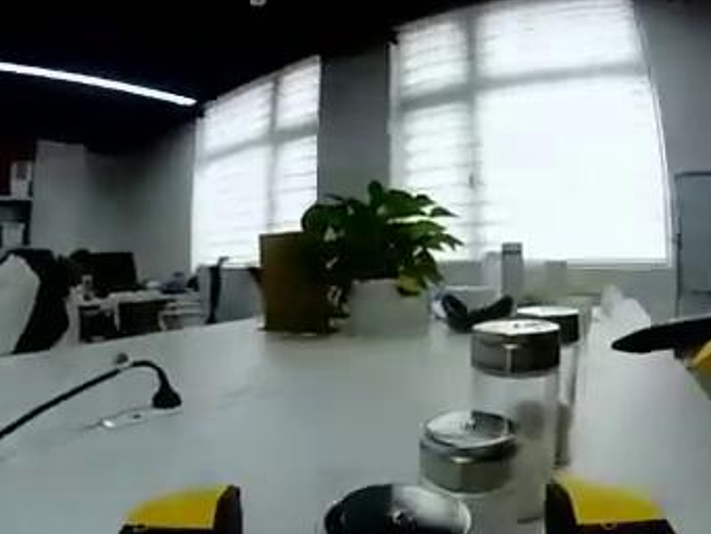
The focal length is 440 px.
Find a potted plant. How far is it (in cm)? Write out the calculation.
Position in the image: (380, 243)
Edge pixels: (325, 279), (454, 238)
Span in pixels = √((454 − 325)² + (279 − 238)²) = 135 px
Physical span ≈ 33.1 cm
Distance from the camera = focal length × physical span / span in pixels = 440 × 33.1 / 135 = 107.9 cm
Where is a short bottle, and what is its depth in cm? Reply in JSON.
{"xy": [470, 472], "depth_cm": 16.7}
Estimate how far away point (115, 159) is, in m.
4.612
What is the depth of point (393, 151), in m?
2.911
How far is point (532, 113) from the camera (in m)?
2.428
